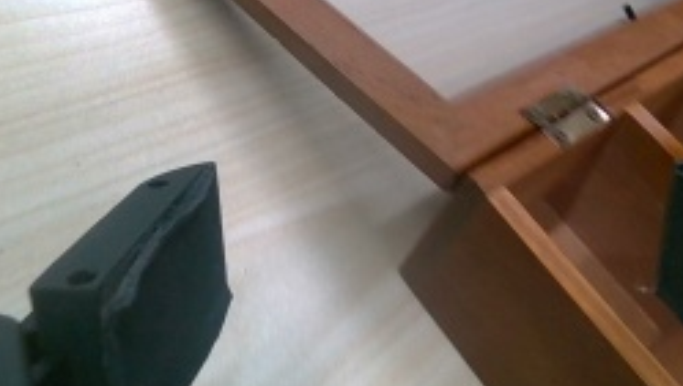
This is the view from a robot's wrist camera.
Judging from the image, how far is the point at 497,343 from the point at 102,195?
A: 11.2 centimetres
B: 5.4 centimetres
A
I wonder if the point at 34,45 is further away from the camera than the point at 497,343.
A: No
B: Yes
B
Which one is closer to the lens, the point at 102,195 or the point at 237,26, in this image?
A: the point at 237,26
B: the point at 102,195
B
